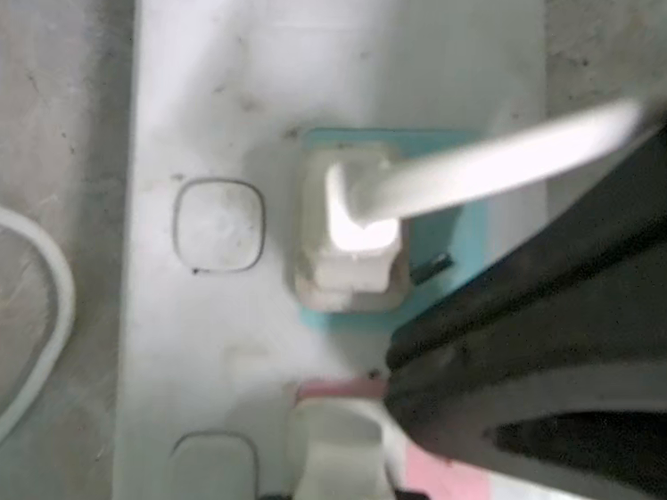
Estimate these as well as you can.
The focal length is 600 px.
In terms of distance to the camera, between pixel 122,22 and pixel 158,449 the larger belongs to pixel 122,22.
Looking through the camera, pixel 304,155 is about 10.9 cm away.
Pixel 584,265 and pixel 122,22 are 11.6 cm apart.
The z-distance from the camera to pixel 584,265 is 7.3 cm.
In camera coordinates, pixel 8,296 has a depth of 13.9 cm.
The depth of pixel 342,303 is 10.5 cm.
The distance from the camera to pixel 415,434 is 10.0 cm.
A string stretched from pixel 415,434 to pixel 158,449 would measure 4.5 cm.
